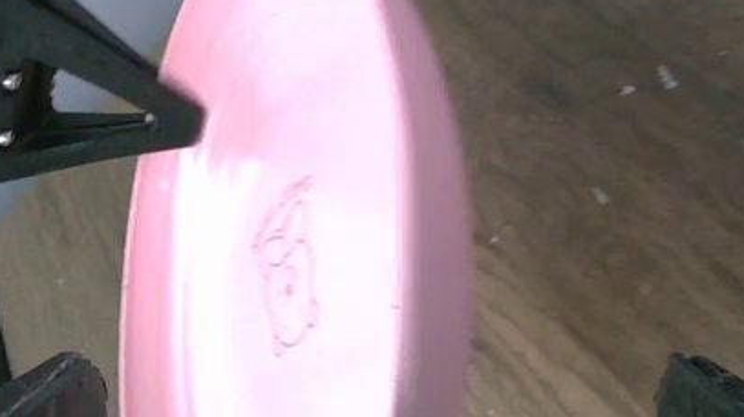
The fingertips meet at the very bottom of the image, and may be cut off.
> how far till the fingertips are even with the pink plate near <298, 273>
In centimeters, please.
9 centimeters
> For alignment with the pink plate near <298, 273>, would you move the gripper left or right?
left
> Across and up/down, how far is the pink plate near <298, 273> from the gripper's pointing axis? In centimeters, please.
left by 2 centimeters, down by 4 centimeters
